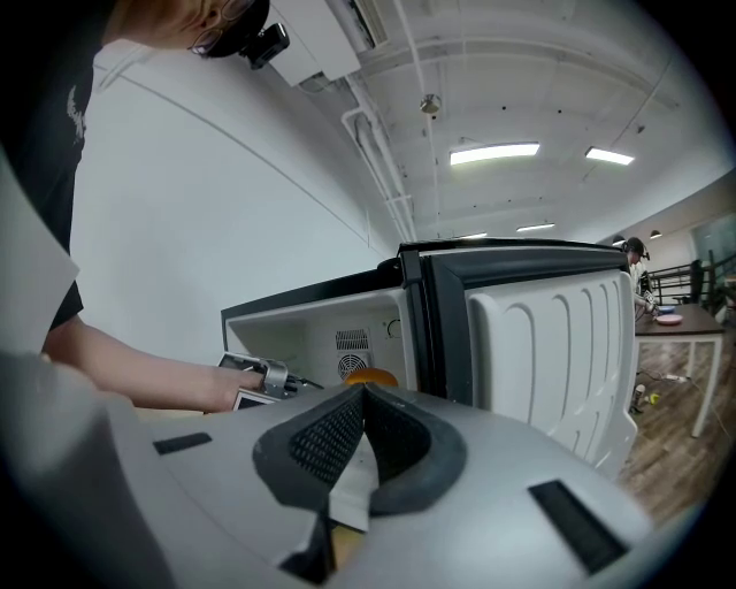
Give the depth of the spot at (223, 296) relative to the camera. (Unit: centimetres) 52.7
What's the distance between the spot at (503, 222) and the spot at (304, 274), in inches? 186.7
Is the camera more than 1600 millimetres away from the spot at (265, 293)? no
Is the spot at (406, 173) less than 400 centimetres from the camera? yes
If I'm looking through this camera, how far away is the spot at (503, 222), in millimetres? 3472
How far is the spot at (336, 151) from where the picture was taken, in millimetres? 1591
